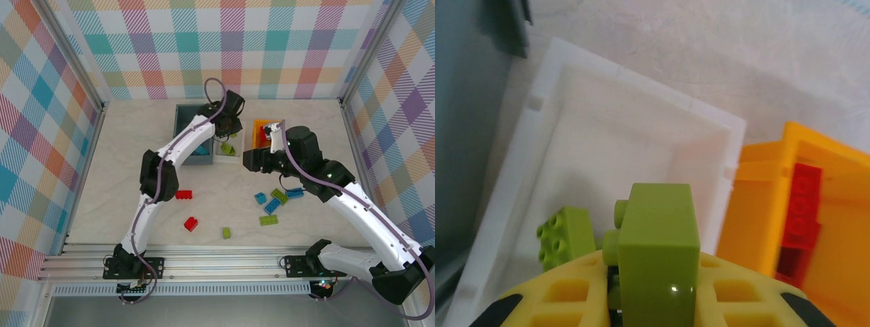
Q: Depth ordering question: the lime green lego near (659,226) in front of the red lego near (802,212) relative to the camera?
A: yes
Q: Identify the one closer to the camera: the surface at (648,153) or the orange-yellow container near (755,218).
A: the orange-yellow container near (755,218)
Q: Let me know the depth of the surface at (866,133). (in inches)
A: 12.2 inches
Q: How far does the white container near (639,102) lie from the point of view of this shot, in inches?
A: 6.2 inches
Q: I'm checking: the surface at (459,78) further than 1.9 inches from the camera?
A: yes
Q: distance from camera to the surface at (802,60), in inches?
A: 11.1 inches
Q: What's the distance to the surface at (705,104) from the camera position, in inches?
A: 6.1 inches
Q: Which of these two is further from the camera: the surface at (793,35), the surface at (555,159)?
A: the surface at (793,35)
